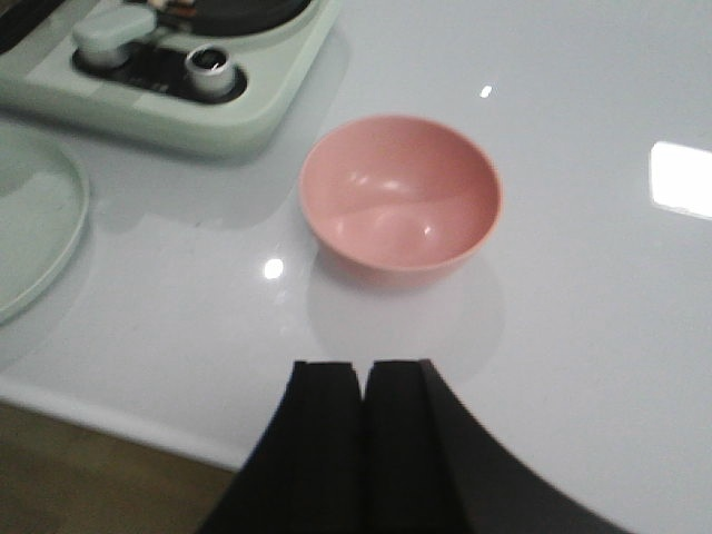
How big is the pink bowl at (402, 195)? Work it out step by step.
Real span ≈ 13.1 cm
Edges: (300, 199), (501, 199)
Span in the image = 501 − 300 = 201 px
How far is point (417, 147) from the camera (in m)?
0.394
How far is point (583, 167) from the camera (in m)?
0.469
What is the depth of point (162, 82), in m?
0.402
